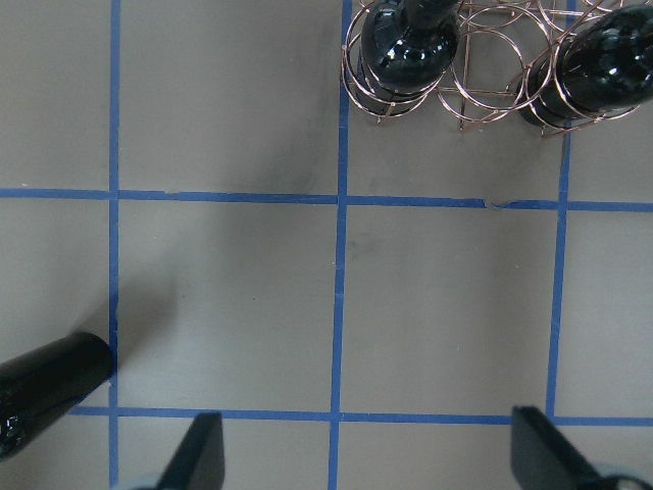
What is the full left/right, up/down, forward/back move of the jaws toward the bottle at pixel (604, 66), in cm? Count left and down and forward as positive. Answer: (-18.7, -17.0, +19.6)
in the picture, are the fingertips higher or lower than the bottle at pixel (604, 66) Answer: lower
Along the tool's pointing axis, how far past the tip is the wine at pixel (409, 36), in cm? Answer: 17.0
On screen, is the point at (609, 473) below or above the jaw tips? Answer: below
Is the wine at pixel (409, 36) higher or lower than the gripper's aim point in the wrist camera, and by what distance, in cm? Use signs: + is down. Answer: -18.2
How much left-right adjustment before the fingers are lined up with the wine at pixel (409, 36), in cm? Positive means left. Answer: -4.1
